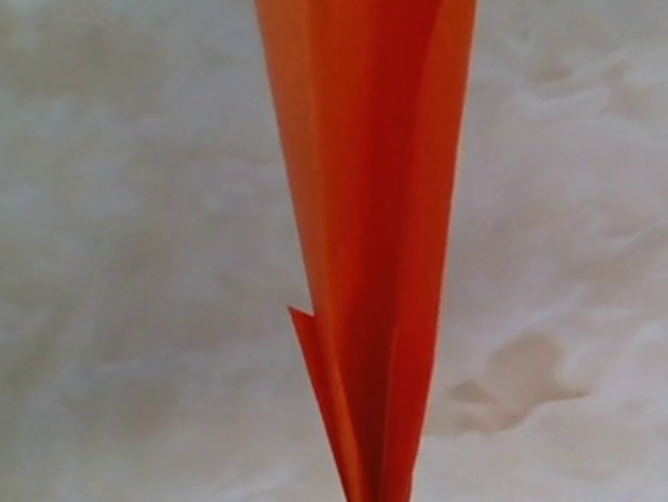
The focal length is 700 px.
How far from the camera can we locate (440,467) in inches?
9.13

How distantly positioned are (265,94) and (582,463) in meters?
0.179

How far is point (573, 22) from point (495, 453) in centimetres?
15.4

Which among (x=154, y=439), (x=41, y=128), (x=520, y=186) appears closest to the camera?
(x=520, y=186)

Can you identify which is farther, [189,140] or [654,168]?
[189,140]

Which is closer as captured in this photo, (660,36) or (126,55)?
(660,36)

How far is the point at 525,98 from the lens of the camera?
249mm

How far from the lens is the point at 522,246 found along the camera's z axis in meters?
0.239

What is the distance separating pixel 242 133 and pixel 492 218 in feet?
0.338

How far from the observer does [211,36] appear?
29.2 cm

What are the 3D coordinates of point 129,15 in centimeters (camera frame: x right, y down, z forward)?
(-8.5, -9.8, 30.6)

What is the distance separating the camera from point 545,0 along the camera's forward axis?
10.01 inches

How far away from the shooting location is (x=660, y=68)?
0.238 metres

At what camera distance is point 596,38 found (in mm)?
246

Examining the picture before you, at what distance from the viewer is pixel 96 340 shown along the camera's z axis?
0.281m

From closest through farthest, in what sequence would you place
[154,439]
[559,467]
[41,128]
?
[559,467], [154,439], [41,128]

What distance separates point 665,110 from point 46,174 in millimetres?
243

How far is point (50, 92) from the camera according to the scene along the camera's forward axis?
0.310 meters

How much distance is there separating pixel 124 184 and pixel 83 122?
35 millimetres

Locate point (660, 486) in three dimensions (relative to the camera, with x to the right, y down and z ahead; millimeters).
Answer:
(105, 76, 211)

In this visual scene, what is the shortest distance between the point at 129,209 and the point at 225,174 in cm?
4.3

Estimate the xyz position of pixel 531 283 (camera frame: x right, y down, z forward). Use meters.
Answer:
(0.068, 0.011, 0.236)

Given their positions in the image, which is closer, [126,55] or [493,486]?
[493,486]
